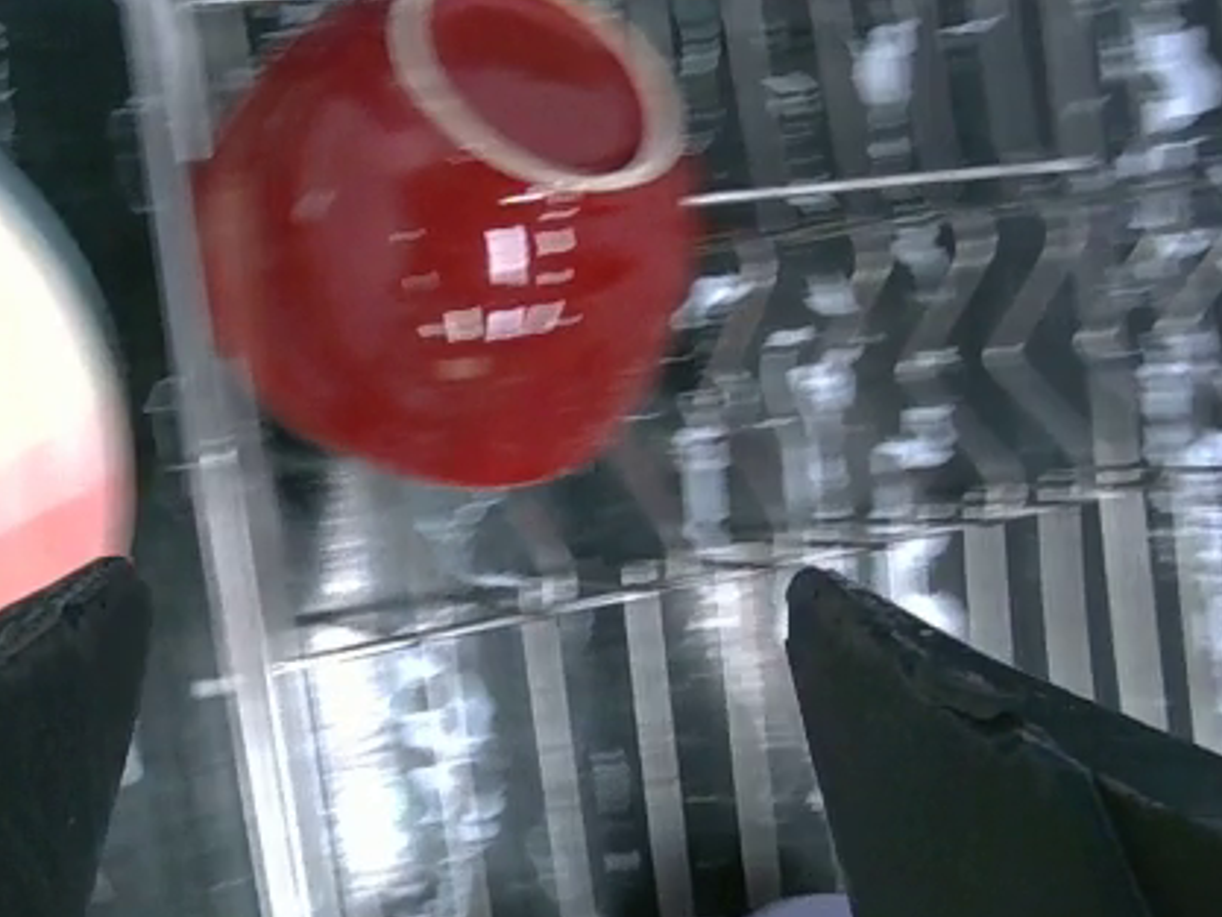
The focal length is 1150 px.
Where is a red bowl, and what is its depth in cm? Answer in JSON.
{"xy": [446, 221], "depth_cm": 20.9}
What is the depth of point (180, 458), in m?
0.31
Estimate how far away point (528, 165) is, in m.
0.21
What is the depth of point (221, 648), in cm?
31.6
